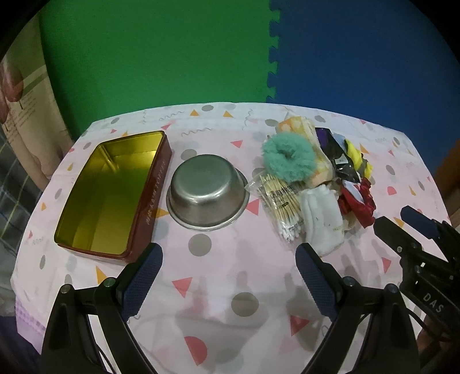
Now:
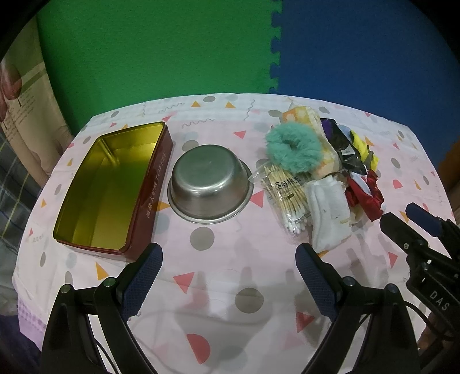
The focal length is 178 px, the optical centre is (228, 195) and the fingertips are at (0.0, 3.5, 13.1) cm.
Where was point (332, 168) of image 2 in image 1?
[326, 177]
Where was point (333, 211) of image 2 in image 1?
[326, 218]
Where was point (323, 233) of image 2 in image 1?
[316, 240]
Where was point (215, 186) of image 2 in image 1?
[213, 195]
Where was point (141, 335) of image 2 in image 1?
[141, 338]
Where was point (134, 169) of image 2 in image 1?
[134, 176]
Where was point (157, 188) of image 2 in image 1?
[157, 195]
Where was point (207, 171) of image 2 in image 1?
[205, 179]
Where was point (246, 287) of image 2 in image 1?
[241, 292]
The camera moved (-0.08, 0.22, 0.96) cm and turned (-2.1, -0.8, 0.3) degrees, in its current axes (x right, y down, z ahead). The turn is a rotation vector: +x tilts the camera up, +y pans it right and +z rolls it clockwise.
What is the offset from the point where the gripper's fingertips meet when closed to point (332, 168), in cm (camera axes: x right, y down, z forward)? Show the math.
Same point in image 1: (326, 177)
Lens distortion: too large to triangulate
Depth by eye: about 22.2 cm
Right of the camera: about 14.8 cm
Down from the camera: about -3.8 cm
From the fingertips = (right, down, depth) - fingertips = (14.8, -3.8, 22.2) - (0.0, 3.5, 13.1) = (14.8, -7.3, 9.1) cm
Would the fingertips close on that exact spot? no
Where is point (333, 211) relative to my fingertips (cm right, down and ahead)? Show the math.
Same point in image 1: (326, 218)
Lens distortion: too large to triangulate
Depth by eye: about 18.6 cm
Right of the camera: about 12.6 cm
Down from the camera: about 1.9 cm
From the fingertips = (right, down, depth) - fingertips = (12.6, 1.9, 18.6) - (0.0, 3.5, 13.1) = (12.6, -1.6, 5.5) cm
Would the fingertips close on that exact spot? no
